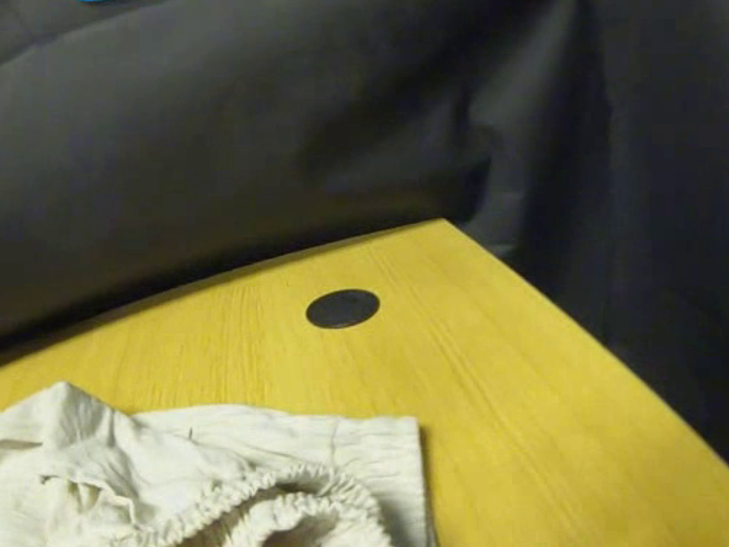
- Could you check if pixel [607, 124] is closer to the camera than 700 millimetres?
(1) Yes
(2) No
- (1)
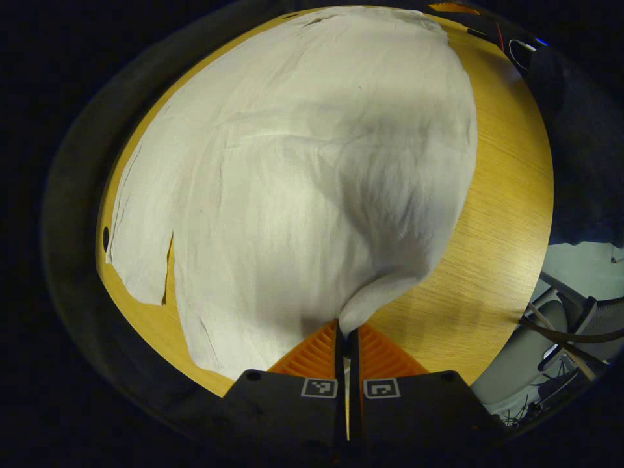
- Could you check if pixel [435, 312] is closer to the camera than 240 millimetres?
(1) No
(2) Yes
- (2)
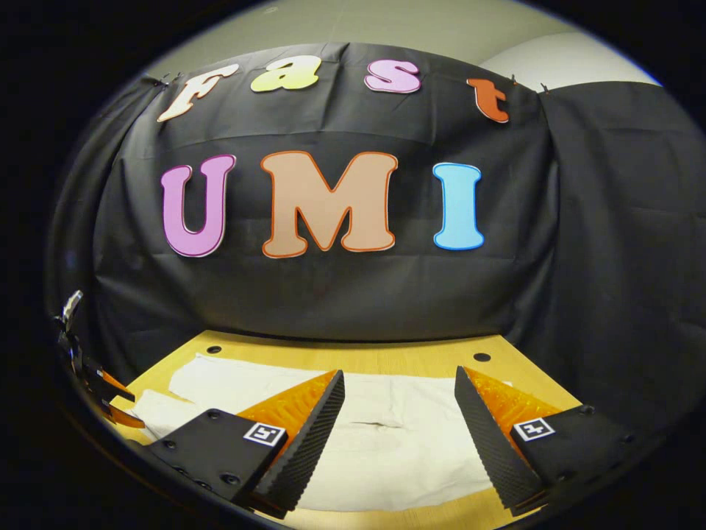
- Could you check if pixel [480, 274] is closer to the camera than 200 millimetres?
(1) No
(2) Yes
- (1)
